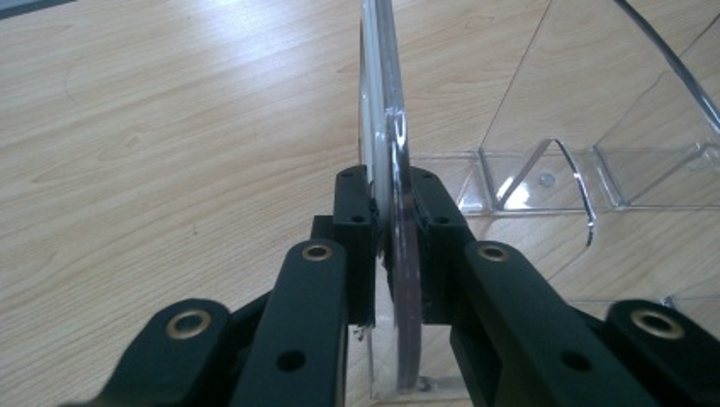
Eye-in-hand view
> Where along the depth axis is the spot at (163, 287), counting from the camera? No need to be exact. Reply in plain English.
From the viewpoint of this photo, the spot at (163, 287) is 0.20 meters away.
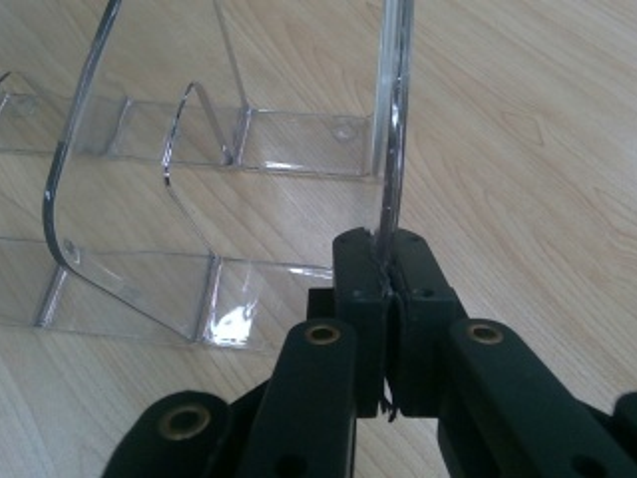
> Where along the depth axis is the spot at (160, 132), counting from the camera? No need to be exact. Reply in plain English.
From the viewpoint of this photo, the spot at (160, 132) is 0.26 meters away.
